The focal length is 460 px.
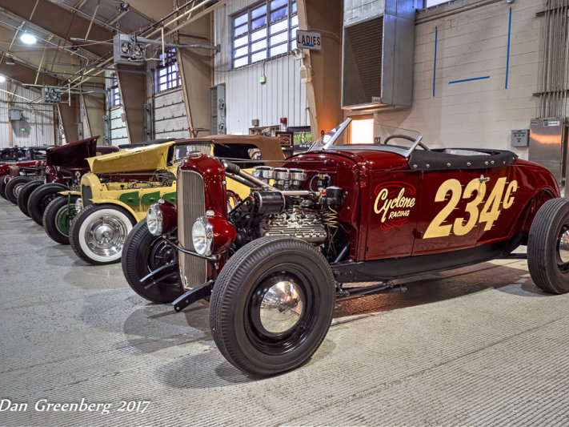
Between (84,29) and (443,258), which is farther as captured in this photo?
(84,29)

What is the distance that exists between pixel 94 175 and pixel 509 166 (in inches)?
175

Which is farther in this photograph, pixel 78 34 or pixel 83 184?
pixel 78 34

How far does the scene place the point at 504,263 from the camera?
15.9 ft

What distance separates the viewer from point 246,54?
47.7ft

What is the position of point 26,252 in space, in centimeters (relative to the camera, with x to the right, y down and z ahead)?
(-317, 48, 566)

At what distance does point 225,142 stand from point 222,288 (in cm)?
366

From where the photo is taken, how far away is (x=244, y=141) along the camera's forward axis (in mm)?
5789

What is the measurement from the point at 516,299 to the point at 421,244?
1032 mm

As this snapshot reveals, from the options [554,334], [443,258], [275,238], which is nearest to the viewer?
[275,238]

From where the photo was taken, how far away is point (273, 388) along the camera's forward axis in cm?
222

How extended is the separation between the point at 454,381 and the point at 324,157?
165 cm

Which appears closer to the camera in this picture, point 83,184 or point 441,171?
point 441,171

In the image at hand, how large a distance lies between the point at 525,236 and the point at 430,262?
119 centimetres

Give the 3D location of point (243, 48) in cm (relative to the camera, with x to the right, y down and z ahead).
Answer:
(-131, -529, 1469)

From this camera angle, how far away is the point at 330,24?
10.4 meters

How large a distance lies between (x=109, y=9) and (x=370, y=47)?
1286cm

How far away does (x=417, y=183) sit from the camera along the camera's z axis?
10.3 ft

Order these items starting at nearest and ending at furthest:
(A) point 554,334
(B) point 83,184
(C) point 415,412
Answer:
1. (C) point 415,412
2. (A) point 554,334
3. (B) point 83,184

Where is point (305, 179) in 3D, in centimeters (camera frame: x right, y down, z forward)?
(15, -23, 320)

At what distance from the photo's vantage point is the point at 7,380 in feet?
7.64

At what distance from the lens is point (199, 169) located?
8.61 ft

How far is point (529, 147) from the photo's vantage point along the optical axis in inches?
294
